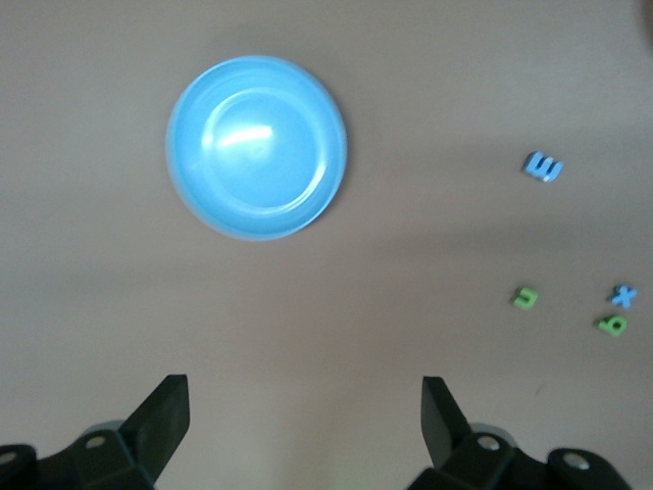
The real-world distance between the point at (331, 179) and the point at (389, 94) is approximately 11.5 cm.
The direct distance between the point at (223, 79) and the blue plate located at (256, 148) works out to 8.2 cm.
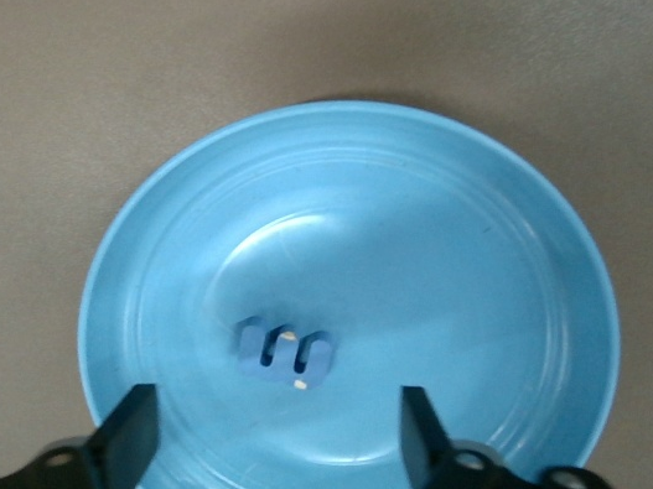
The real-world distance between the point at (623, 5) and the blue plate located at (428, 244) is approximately 10.6 cm.
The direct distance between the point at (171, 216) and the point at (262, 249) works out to 3.7 cm.
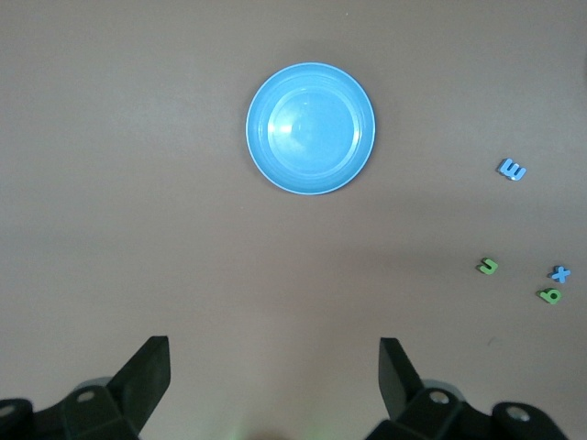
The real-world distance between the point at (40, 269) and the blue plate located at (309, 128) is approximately 54.4 cm.
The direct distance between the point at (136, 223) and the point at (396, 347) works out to 57.4 cm.
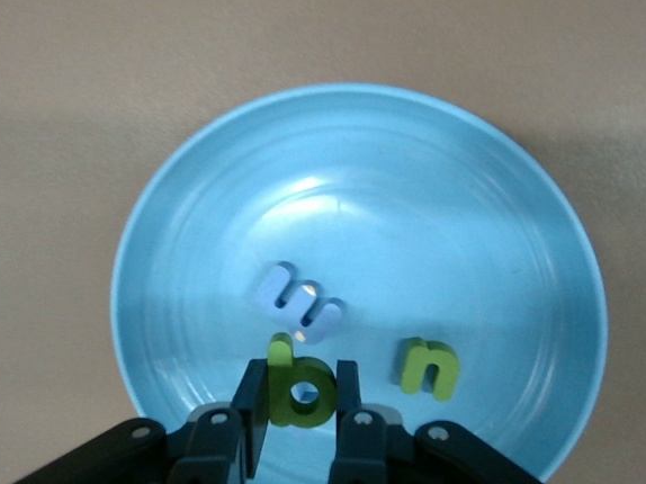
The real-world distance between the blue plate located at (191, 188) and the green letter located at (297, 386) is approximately 9.2 cm.
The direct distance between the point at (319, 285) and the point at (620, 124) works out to 13.9 cm.
